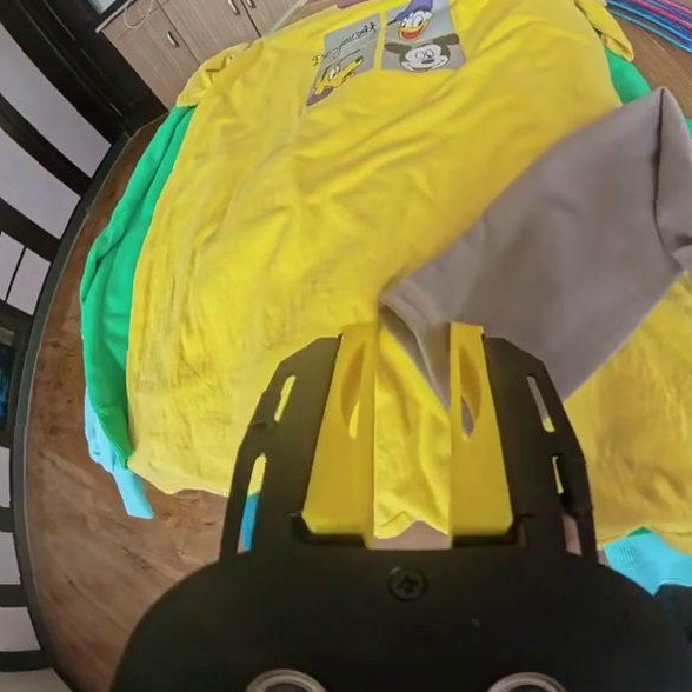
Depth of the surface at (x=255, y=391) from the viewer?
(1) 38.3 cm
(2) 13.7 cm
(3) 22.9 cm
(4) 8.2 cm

(3) 22.9 cm

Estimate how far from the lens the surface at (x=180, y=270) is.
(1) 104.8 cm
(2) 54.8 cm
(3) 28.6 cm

(3) 28.6 cm

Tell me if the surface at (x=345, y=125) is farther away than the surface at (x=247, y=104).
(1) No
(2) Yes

(1) No

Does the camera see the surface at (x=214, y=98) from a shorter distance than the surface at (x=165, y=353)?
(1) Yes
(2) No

(2) No

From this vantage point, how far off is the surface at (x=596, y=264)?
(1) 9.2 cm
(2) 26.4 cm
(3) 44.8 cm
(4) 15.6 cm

(4) 15.6 cm

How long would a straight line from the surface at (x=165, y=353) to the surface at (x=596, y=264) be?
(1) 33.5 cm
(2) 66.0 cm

(1) 33.5 cm

